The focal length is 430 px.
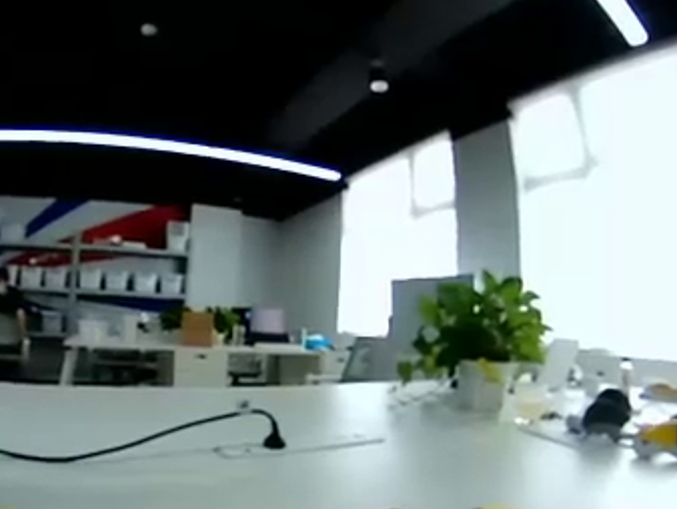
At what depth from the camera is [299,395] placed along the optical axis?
3.598 feet

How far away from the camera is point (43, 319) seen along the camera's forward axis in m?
3.687

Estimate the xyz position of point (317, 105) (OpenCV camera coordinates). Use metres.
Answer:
(-0.130, -1.253, 3.370)

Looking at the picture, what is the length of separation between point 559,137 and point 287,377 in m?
2.885

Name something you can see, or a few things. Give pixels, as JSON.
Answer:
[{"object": "black cable", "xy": [101, 451]}]

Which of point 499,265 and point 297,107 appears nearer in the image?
point 499,265

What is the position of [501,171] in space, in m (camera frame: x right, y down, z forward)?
(1.195, -0.630, 2.859)

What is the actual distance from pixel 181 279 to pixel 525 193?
381.8cm

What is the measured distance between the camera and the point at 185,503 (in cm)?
35.1

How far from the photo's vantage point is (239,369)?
391.7cm

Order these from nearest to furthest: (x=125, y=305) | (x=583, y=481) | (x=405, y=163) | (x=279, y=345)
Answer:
(x=583, y=481)
(x=279, y=345)
(x=405, y=163)
(x=125, y=305)

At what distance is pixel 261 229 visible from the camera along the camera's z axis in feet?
18.154

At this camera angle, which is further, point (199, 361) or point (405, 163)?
point (405, 163)

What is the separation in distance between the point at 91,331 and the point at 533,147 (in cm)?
344.0

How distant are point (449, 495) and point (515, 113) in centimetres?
299.5

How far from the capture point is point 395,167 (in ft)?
13.137

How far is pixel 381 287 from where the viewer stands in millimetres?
3929

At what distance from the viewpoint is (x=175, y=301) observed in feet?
15.136
